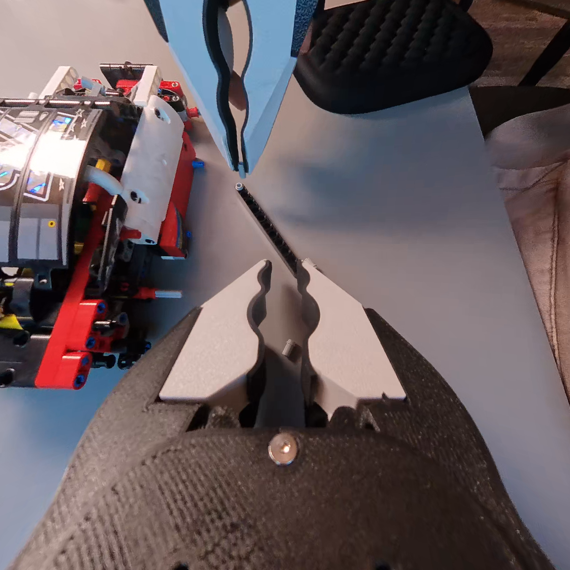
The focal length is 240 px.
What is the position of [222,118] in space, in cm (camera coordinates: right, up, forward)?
(-3.4, 9.1, 13.1)

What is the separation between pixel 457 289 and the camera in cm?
16.2

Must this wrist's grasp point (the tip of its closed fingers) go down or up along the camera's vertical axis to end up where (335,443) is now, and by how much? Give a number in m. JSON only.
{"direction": "down", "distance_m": 0.048}

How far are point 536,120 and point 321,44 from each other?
0.205 m

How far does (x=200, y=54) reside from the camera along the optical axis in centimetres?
11.4

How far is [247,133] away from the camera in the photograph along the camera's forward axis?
0.442 ft

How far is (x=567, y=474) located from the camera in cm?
12.7

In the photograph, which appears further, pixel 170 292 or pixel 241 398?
pixel 170 292

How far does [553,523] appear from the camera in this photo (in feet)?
0.395

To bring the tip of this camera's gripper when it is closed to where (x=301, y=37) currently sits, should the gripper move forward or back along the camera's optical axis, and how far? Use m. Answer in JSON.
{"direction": "back", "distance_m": 0.046}

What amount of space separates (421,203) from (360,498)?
0.645 feet

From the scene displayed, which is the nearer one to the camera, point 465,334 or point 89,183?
point 89,183

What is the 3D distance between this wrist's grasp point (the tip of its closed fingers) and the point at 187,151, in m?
0.118

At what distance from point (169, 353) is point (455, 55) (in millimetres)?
321

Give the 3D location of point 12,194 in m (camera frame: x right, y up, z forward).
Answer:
(-0.120, 0.040, 0.106)

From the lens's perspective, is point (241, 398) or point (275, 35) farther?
point (275, 35)

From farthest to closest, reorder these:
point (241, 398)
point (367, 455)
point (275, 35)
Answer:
point (275, 35) > point (241, 398) > point (367, 455)

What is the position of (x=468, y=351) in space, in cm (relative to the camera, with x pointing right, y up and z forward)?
(11.4, -4.1, 14.9)

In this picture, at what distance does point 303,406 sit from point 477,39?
0.343 m

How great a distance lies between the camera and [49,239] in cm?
10.4

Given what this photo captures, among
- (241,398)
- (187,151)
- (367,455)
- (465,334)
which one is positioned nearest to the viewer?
(367,455)

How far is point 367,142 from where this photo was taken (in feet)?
0.672

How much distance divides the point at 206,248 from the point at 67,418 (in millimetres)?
128

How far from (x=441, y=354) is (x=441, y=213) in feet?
0.346

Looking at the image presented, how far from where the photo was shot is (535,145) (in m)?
0.208

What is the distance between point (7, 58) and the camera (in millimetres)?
241

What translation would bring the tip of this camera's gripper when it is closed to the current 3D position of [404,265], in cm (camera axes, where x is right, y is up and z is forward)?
(8.4, -0.1, 1.5)
